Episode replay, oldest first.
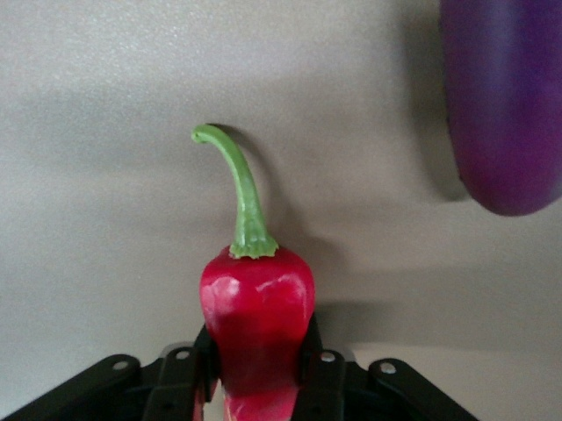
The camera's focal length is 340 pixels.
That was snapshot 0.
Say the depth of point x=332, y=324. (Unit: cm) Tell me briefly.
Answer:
Depth: 15.2 cm.
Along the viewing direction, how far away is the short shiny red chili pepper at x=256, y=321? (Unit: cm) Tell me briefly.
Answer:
That's 11.8 cm.
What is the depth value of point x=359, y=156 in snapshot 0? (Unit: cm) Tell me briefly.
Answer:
Point x=359, y=156 in snapshot 0 sits about 11.8 cm away.
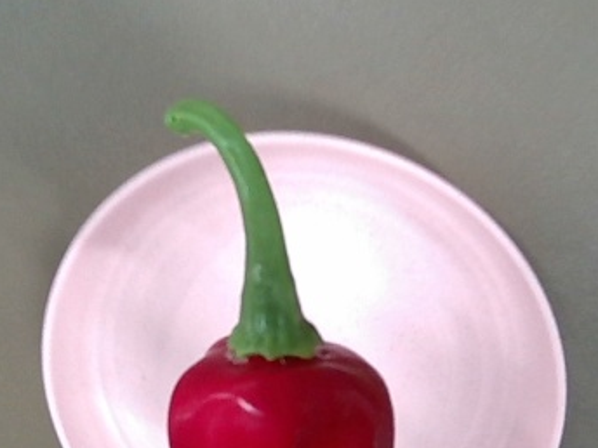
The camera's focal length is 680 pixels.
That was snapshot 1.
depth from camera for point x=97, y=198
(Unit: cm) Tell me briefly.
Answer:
I'd estimate 27.4 cm.
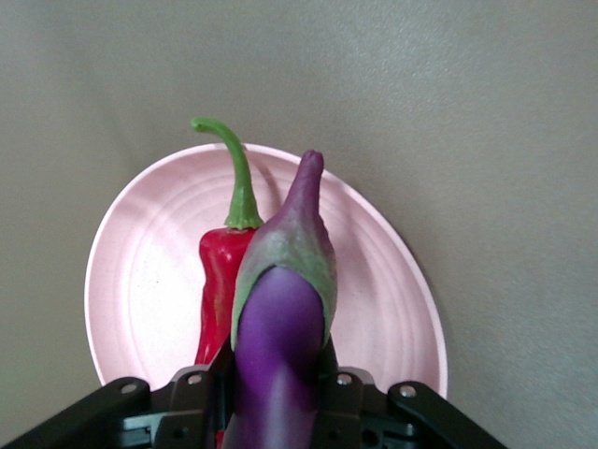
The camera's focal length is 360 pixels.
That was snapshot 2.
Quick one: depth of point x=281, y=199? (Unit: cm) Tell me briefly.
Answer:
Around 17.7 cm.
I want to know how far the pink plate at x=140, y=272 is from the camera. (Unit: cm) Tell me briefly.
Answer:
About 21.4 cm.
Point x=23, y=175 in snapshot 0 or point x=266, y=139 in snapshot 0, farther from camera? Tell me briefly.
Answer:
Looks like point x=23, y=175 in snapshot 0.
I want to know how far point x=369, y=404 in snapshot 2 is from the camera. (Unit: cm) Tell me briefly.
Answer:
11.1 cm or so.
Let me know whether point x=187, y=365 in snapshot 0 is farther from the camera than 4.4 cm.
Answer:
yes
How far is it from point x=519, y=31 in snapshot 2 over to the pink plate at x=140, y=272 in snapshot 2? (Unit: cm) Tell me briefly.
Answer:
I'd say 22.1 cm.
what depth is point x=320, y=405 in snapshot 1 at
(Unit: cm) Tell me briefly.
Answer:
The depth is 11.2 cm.
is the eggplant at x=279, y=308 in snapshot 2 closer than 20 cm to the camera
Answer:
yes
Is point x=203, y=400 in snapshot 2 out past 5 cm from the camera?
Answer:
yes
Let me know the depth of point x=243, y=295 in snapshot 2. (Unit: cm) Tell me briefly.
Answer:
Maybe 12.7 cm.
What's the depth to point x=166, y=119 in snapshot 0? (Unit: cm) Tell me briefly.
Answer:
It's 12.4 cm away.
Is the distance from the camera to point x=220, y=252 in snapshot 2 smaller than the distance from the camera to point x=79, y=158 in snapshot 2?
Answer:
yes
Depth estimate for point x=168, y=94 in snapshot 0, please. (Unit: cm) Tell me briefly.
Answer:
Point x=168, y=94 in snapshot 0 sits about 12.0 cm away.
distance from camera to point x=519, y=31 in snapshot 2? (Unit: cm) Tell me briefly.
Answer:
14.2 cm.
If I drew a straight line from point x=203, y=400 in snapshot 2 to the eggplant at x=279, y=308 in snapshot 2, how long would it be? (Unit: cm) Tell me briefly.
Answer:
About 3.6 cm.
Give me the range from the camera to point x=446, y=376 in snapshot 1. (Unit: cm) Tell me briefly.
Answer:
25.9 cm or so.
